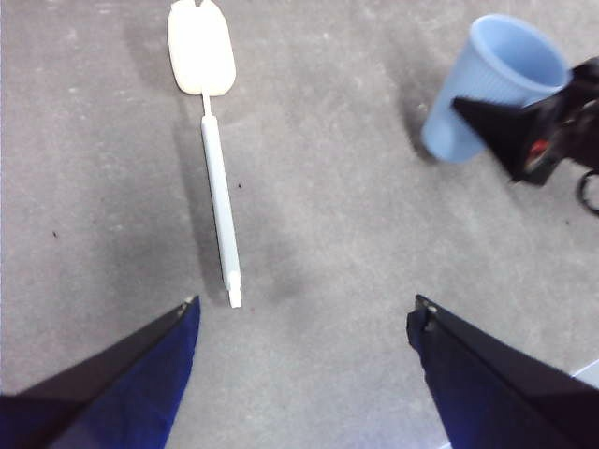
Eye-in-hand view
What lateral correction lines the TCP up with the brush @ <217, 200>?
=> 7.1 cm to the left
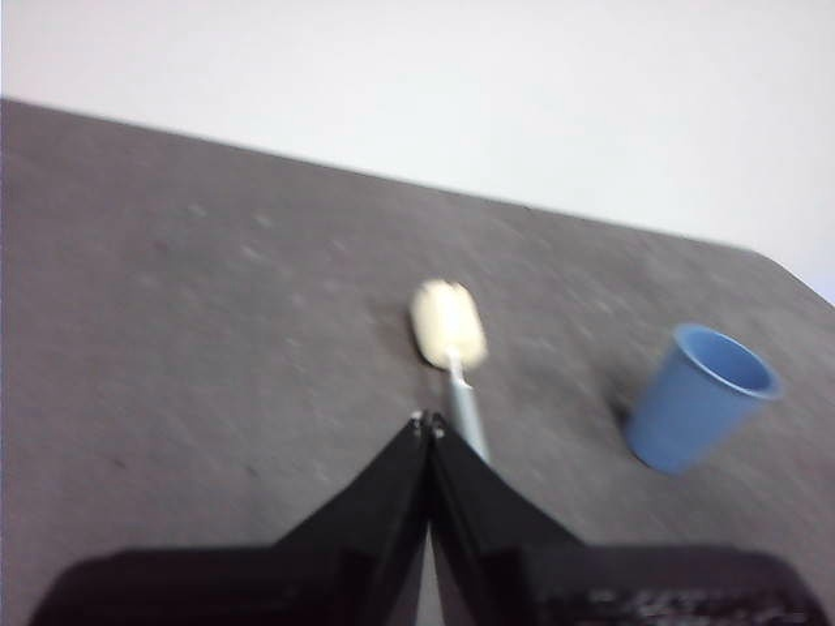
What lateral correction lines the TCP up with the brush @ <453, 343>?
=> 2.1 cm to the right
